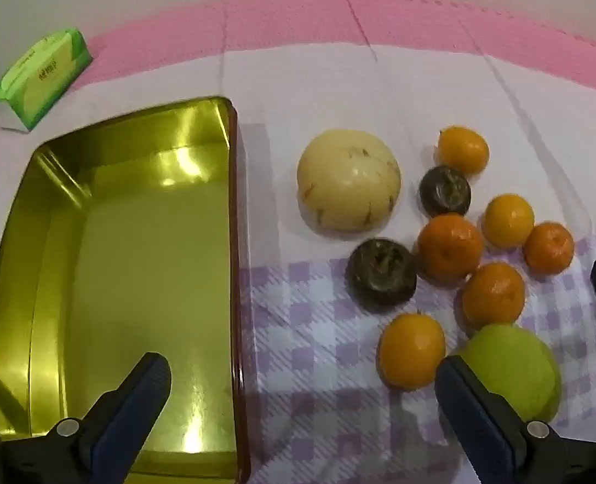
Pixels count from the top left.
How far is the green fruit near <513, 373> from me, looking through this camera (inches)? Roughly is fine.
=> 5 inches.
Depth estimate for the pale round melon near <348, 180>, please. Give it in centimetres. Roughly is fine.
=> 18 centimetres.
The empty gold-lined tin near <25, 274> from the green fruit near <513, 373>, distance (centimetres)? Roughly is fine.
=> 31 centimetres.
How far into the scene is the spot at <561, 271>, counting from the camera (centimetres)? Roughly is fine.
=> 18 centimetres.
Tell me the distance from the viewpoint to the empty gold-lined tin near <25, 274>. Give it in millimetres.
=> 193 millimetres.
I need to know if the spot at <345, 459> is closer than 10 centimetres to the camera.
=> No.
